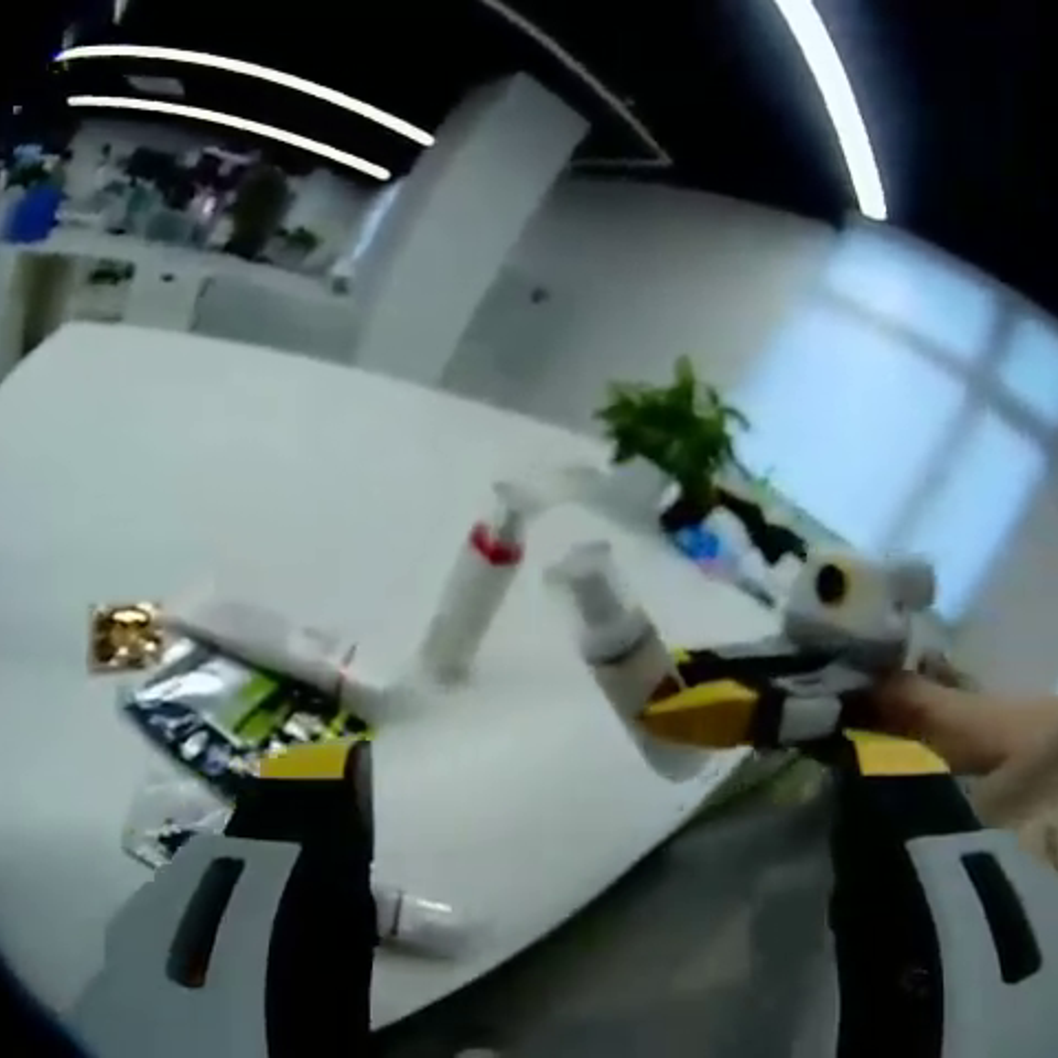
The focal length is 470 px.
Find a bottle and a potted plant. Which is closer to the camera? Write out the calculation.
Bottle: at (622, 649), depth: about 18.4 cm
Potted plant: at (677, 424), depth: about 106.7 cm
Compare the depths: 18.4 < 106.7
Answer: bottle
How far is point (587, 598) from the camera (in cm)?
18.5
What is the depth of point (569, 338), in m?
2.893
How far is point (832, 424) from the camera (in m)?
2.053
